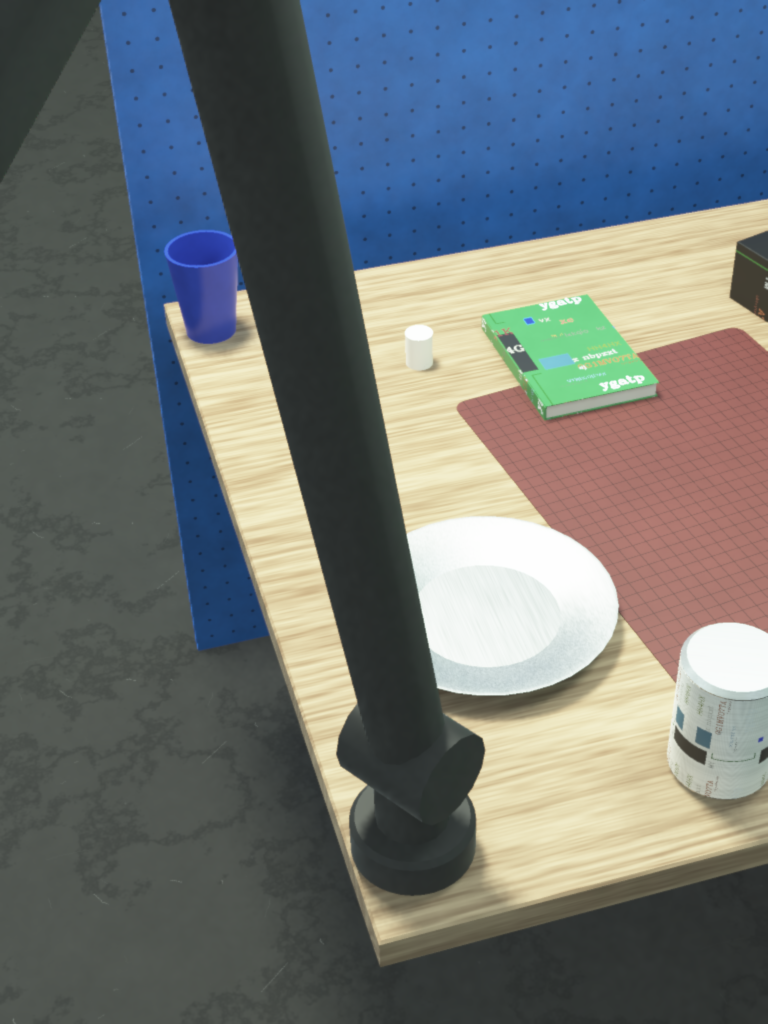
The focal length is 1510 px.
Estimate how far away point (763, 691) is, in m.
1.01
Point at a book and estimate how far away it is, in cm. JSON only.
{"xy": [568, 356], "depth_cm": 148.3}
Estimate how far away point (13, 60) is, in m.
0.47
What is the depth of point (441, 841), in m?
1.01
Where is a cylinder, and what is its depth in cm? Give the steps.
Position in the image: (419, 347)
Edge pixels: (419, 325), (419, 369)
Size in the image = 369 − 325 = 44 px
Physical size ≈ 4.3 cm
Distance from the camera = focal length × physical size / size in the image = 1510 × 4.3 / 44 = 147.6 cm
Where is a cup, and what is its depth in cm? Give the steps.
Position in the image: (205, 283)
Edge pixels: (194, 231), (223, 340)
Size in the image = √((223 − 194)² + (340 − 231)²) = 113 px
Physical size ≈ 11.4 cm
Distance from the camera = focal length × physical size / size in the image = 1510 × 11.4 / 113 = 152.3 cm
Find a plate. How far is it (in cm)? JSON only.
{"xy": [509, 604], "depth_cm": 123.0}
